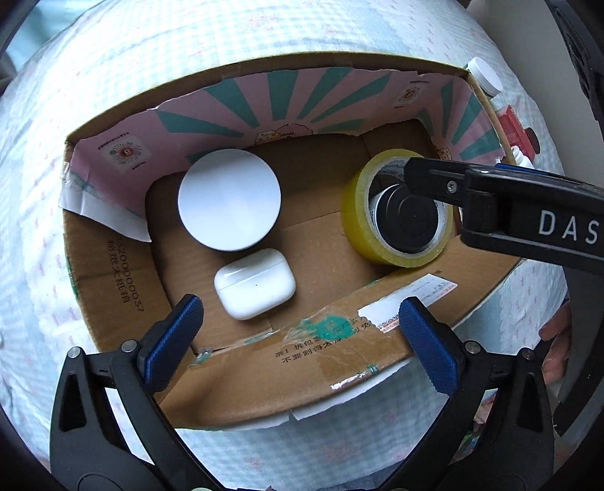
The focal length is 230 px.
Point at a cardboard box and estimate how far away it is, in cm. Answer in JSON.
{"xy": [340, 363], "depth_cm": 10.5}
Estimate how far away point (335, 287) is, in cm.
19.2
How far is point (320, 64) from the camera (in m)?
0.110
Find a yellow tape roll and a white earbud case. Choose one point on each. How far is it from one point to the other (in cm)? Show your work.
Yellow tape roll: at (359, 223), depth: about 16.3 cm
White earbud case: at (255, 289), depth: about 15.9 cm
Offset across the image: about 8.7 cm
Depth offset = 16.3 - 15.9 = 0.4 cm
Distance = sqrt(offset across the image^2 + depth offset^2) = sqrt(8.7^2 + 0.4^2) = 8.7 cm
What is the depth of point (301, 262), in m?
0.189
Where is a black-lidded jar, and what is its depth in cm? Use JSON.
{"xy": [410, 219], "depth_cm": 16.2}
